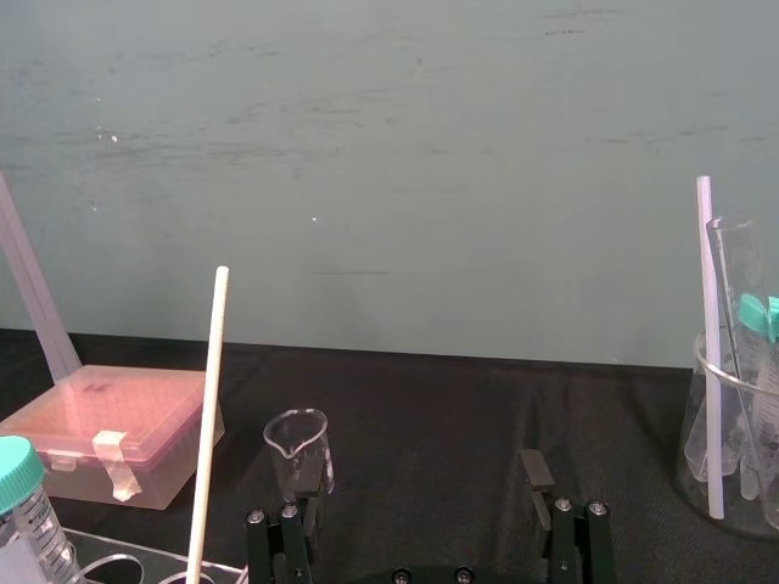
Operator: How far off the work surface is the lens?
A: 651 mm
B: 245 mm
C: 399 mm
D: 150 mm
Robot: B
